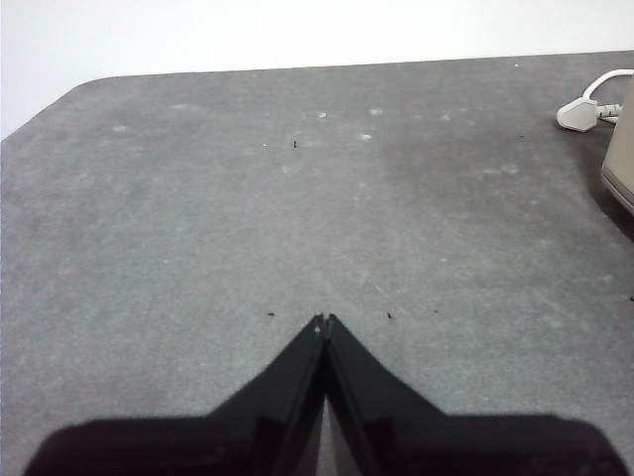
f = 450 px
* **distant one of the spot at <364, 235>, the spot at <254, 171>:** the spot at <254, 171>
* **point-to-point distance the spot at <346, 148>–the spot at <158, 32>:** 0.408 metres
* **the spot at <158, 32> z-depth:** 0.683 metres
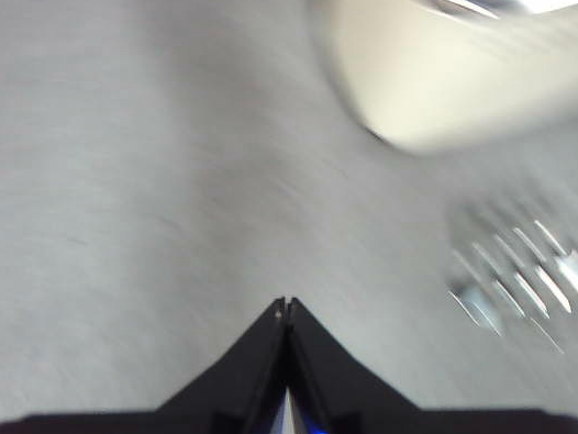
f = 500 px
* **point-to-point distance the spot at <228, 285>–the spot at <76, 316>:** 0.117 metres
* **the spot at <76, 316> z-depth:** 0.383 metres
